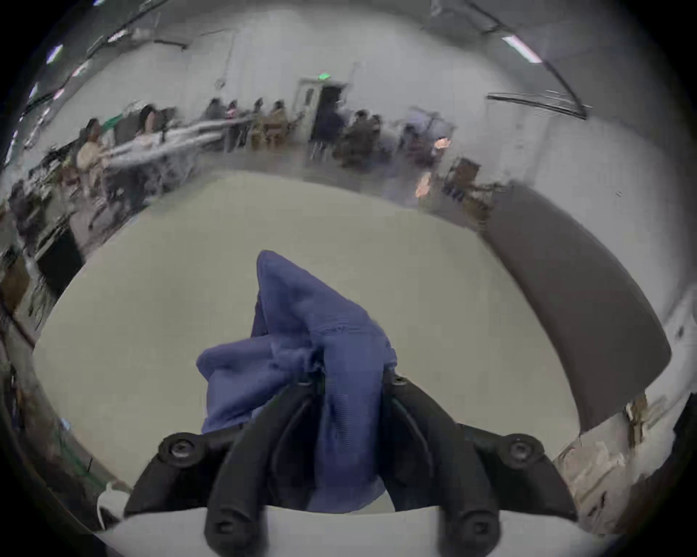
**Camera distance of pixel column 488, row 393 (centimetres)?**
Approximately 45.2 cm

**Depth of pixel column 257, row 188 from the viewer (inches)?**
Approximately 42.8 in

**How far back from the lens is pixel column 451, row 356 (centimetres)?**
Approximately 53.0 cm

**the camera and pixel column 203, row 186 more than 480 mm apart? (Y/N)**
Y

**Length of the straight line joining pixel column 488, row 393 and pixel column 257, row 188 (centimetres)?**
Approximately 144.3 cm

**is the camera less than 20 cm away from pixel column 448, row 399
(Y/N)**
N

